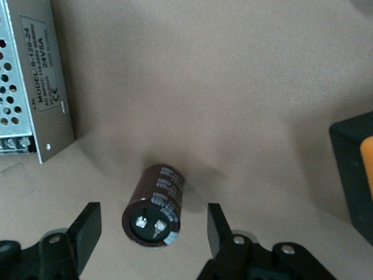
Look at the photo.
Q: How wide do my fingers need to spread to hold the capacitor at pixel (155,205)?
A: 0.03 m
